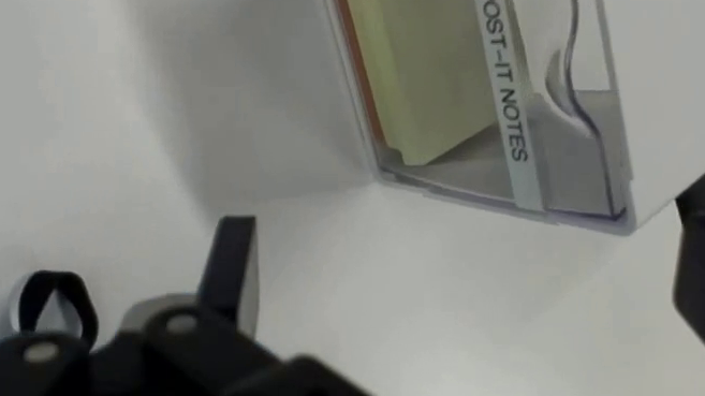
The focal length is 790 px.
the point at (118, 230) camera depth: 11.4 inches
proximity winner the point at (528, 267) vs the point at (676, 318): the point at (528, 267)
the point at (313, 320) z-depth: 14.0 inches
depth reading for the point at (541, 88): 10.0 inches
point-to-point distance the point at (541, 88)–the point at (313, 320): 6.1 inches
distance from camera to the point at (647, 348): 20.9 inches
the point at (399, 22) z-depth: 12.3 inches
